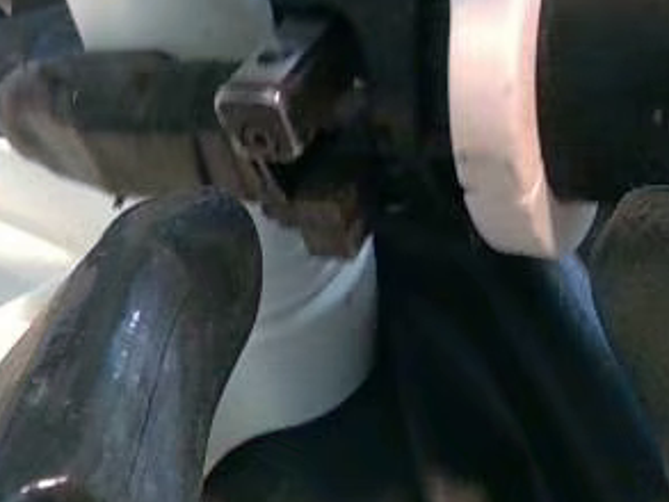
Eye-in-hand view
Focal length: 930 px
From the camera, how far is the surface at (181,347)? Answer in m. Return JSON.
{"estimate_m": 0.078}
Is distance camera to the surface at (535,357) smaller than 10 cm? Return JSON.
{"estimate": false}
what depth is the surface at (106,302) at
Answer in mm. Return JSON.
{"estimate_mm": 73}
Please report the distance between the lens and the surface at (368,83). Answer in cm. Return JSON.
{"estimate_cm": 13.0}
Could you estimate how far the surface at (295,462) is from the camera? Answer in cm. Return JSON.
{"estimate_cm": 20.8}
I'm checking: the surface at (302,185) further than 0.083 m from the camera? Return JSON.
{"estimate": true}
